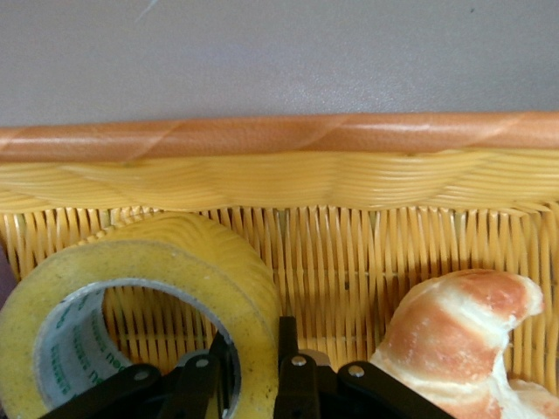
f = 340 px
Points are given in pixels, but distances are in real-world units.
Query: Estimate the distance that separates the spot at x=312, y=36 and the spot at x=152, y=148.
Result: Best guess: 94 mm.
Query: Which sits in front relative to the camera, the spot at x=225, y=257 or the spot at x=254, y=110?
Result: The closer one is the spot at x=225, y=257.
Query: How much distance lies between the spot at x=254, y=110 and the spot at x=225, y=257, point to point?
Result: About 71 mm.
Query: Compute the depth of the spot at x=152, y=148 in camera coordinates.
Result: It's 97 mm away.
